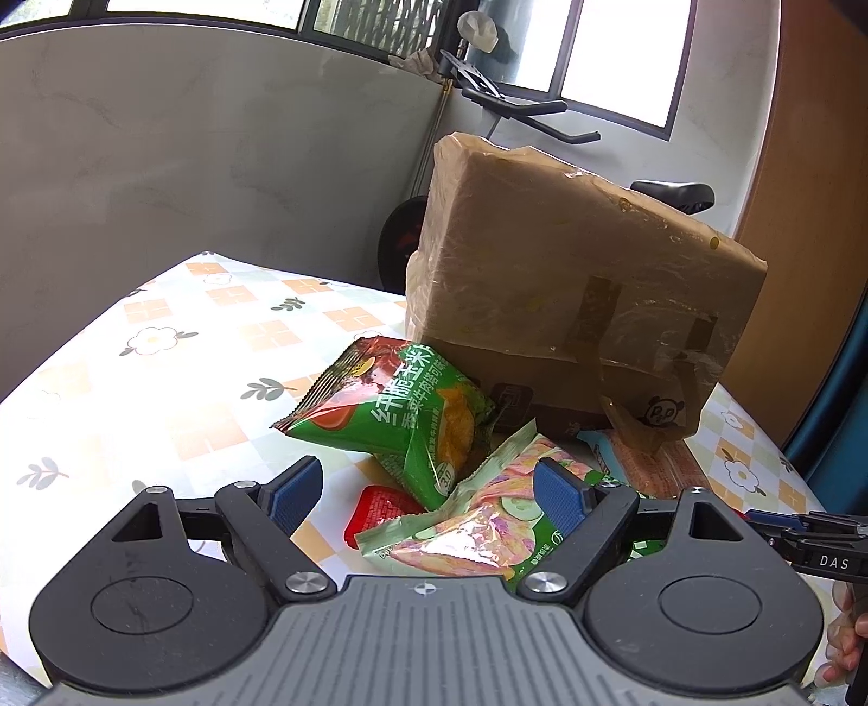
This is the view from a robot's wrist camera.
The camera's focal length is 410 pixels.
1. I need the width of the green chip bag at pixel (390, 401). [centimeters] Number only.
10.8
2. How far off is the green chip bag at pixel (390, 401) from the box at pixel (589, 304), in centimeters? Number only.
15.6
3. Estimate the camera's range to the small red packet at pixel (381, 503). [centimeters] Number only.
23.5
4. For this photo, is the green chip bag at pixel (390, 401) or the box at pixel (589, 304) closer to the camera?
green chip bag
